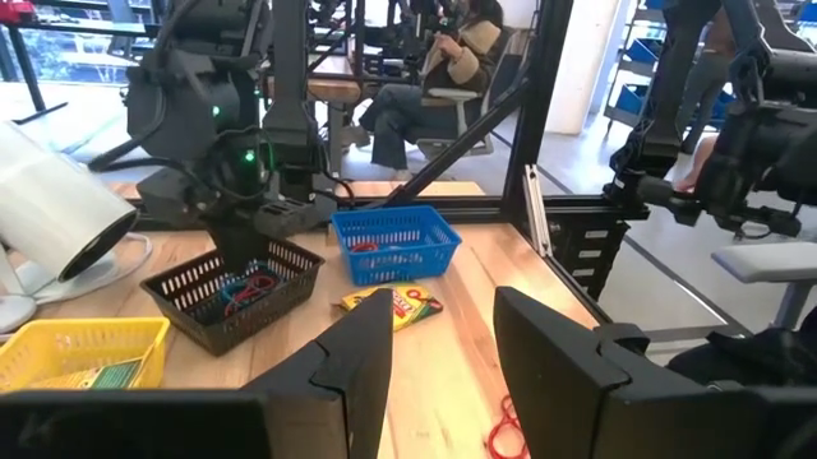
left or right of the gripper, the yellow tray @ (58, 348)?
left

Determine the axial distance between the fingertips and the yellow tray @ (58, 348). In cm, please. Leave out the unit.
20.1

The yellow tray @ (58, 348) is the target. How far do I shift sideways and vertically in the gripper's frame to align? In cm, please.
left: 31.6; down: 15.9

